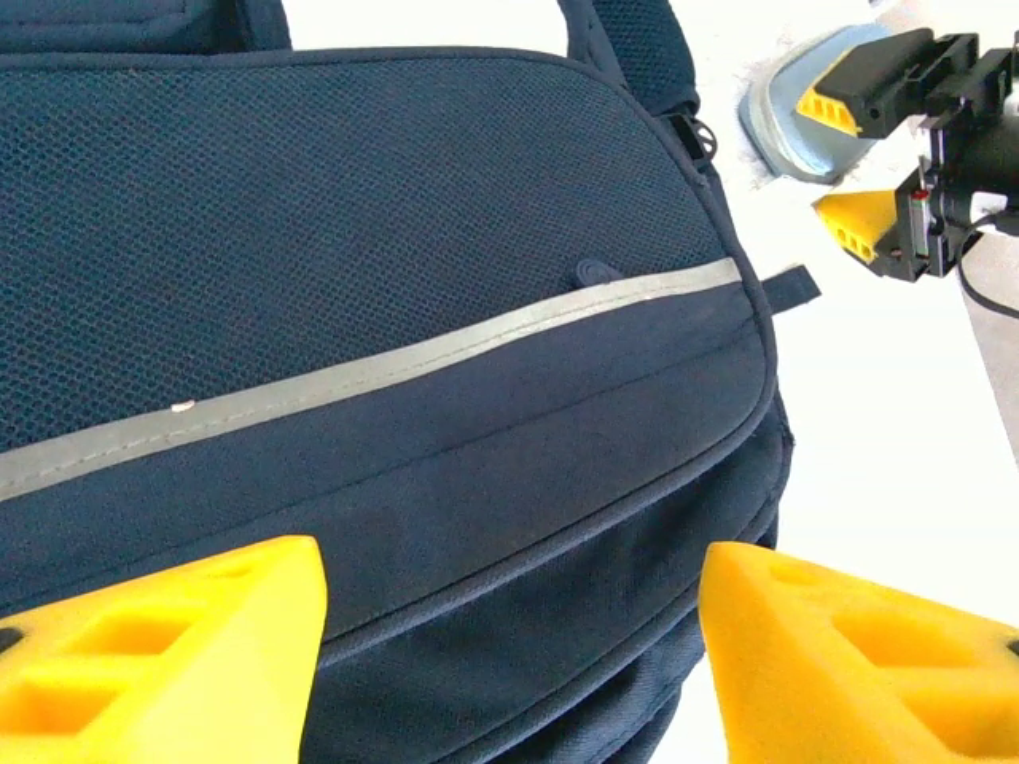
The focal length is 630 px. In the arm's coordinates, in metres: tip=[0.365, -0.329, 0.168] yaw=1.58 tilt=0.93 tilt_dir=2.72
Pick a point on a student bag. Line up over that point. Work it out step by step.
Student bag: at (368, 209)
Where the gripper would land: (398, 571)
Offset right in the picture ≈ -0.010 m
Offset up in the picture ≈ 0.099 m
Picture right, in the arm's axes = (cos(yaw), sin(yaw)) = (cos(1.58), sin(1.58)) = (-0.009, 1.000)
Picture up, in the arm's axes = (-sin(yaw), cos(yaw)) = (-1.000, -0.009)
Move = offset right × picture right + offset up × picture up = -0.010 × (-0.009, 1.000) + 0.099 × (-1.000, -0.009) = (-0.099, -0.011) m
Goal = tip + move = (0.365, -0.329) + (-0.099, -0.011) = (0.266, -0.340) m
Length of the move = √((-0.099)² + (-0.011)²) = 0.100 m
Lined up already (within 0.02 m)? 0.100 ≥ 0.02, so no
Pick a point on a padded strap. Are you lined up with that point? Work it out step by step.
Padded strap: at (637, 38)
Where the gripper would land: (398, 571)
Offset right in the picture ≈ 0.108 m
Offset up in the picture ≈ 0.235 m
Picture right, in the arm's axes = (cos(yaw), sin(yaw)) = (cos(1.58), sin(1.58)) = (-0.009, 1.000)
Picture up, in the arm's axes = (-sin(yaw), cos(yaw)) = (-1.000, -0.009)
Move = offset right × picture right + offset up × picture up = 0.108 × (-0.009, 1.000) + 0.235 × (-1.000, -0.009) = (-0.236, 0.106) m
Goal = tip + move = (0.365, -0.329) + (-0.236, 0.106) = (0.129, -0.223) m
Length of the move = √((-0.236)² + 0.106²) = 0.259 m
Lined up (within 0.02 m)? 0.259 ≥ 0.02, so no
